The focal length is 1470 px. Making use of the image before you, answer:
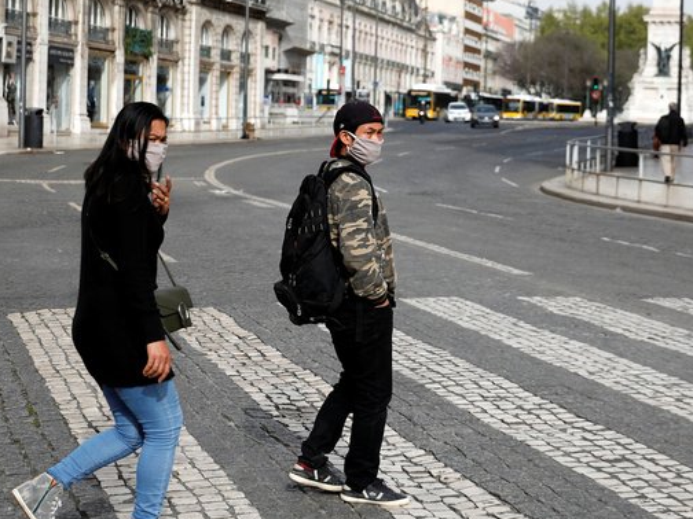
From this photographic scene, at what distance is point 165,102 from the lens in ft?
226

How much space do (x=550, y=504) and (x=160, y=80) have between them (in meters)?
63.7

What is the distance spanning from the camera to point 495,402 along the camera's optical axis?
8104 mm

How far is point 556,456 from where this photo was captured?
6939 millimetres

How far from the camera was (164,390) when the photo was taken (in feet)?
17.2

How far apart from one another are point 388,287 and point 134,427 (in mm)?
1179

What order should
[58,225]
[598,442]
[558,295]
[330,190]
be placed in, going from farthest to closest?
1. [58,225]
2. [558,295]
3. [598,442]
4. [330,190]

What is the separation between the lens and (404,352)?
9627 mm

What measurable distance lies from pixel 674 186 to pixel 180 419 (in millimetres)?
21022

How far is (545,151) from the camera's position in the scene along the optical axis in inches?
2122

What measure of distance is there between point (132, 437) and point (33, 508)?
43cm

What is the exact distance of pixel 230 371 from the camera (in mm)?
8894

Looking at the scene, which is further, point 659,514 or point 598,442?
point 598,442

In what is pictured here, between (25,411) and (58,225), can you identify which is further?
(58,225)

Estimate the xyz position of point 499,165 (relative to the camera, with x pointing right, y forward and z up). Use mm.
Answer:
(4344, 41520, 2668)

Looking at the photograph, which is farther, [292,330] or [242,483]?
[292,330]

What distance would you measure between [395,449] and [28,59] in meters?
49.2

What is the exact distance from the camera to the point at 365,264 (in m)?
5.74

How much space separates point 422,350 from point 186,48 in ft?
202

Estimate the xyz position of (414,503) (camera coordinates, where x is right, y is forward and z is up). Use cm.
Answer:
(28, 613, -101)

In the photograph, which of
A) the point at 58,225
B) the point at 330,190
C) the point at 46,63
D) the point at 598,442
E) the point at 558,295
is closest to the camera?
the point at 330,190

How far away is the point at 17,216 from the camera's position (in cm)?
1898

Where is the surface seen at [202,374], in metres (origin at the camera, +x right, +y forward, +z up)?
(-0.86, 8.80, -0.68)
